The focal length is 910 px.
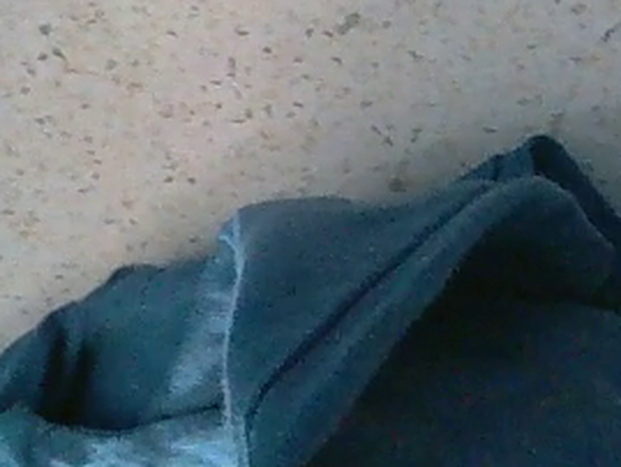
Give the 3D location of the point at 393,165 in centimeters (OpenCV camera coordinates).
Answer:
(2.1, -1.8, 23.7)

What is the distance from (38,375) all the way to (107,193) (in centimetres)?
6.1

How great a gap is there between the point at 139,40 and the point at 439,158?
10.0cm

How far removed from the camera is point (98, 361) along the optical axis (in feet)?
0.921

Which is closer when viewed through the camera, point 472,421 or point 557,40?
point 472,421

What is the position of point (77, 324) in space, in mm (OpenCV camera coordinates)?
(-75, 29, 288)

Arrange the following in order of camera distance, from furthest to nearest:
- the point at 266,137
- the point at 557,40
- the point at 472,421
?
the point at 266,137 > the point at 557,40 > the point at 472,421

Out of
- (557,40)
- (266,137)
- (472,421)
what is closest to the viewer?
(472,421)

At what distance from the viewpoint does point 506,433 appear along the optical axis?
0.580ft

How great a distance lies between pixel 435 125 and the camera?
230mm

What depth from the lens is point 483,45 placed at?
220mm

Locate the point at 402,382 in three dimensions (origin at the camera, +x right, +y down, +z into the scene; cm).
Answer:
(1.7, 2.8, 17.7)

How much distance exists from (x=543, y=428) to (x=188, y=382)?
0.351 feet

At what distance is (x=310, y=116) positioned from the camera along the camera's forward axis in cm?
24.6

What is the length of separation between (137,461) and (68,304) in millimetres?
77

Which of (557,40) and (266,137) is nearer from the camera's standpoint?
(557,40)

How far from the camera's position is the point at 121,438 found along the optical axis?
0.241m

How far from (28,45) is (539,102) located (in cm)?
16.7

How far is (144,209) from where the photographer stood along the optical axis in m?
0.280

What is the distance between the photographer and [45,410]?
27.7 centimetres

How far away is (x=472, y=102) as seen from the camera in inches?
8.83

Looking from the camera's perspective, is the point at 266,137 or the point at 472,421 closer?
the point at 472,421
